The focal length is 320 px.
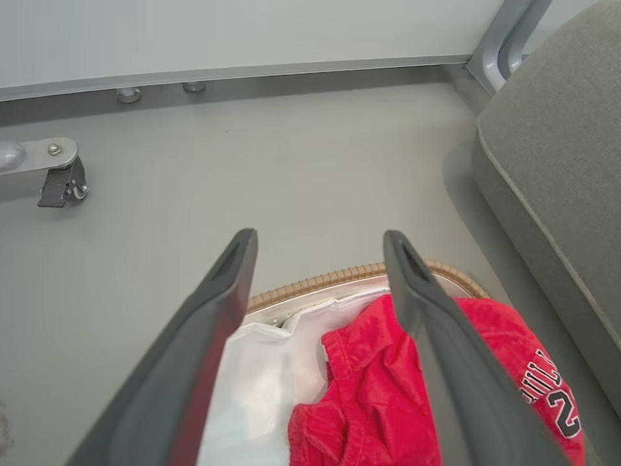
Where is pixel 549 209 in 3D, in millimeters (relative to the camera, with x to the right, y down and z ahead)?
(281, -28, 361)

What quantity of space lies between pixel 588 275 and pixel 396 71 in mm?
533

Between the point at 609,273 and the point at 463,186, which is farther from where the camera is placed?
the point at 463,186

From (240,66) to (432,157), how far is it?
0.36m

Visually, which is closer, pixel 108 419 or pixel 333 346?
pixel 108 419

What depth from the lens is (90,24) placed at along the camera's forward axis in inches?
14.31

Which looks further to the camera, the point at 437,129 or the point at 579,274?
the point at 437,129

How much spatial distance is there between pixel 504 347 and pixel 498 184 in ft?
0.85

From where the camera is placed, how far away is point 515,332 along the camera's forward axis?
25.0cm

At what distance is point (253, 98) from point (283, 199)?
222mm

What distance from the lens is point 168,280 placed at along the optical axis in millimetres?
391

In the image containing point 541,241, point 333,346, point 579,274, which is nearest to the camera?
point 333,346

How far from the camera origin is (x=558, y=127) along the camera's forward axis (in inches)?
13.04

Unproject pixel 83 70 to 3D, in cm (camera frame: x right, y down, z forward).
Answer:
(-30.5, -21.9, 40.7)

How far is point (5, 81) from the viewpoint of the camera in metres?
0.38

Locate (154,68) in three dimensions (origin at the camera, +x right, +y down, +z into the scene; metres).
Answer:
(-0.223, -0.236, 0.439)

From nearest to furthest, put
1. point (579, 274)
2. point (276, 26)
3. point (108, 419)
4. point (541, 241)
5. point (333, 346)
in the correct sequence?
point (108, 419) < point (333, 346) < point (579, 274) < point (541, 241) < point (276, 26)

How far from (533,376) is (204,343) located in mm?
267

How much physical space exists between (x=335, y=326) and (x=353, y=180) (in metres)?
0.27

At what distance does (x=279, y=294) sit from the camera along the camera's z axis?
0.25 m

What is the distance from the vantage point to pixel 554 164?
345 millimetres

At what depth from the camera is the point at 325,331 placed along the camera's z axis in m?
0.31

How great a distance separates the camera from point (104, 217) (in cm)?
41.5
